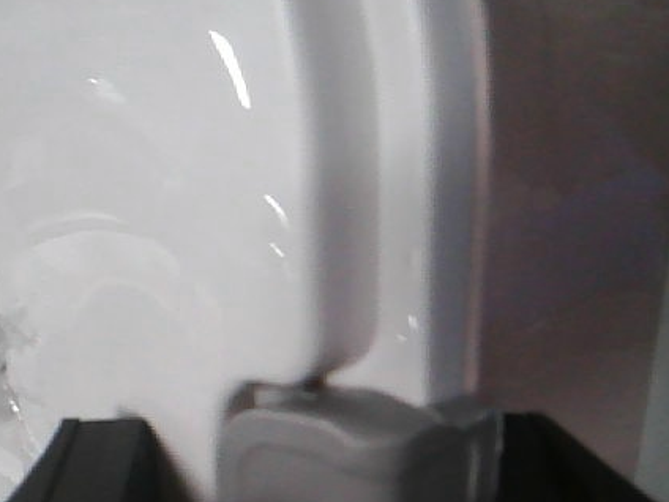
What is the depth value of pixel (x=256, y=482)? 9.3cm.
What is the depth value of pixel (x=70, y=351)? 13.5cm.
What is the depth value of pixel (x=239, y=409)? 10.0cm.
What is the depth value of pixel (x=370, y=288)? 9.2cm.
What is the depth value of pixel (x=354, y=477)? 8.4cm.
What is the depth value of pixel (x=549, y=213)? 9.5cm.
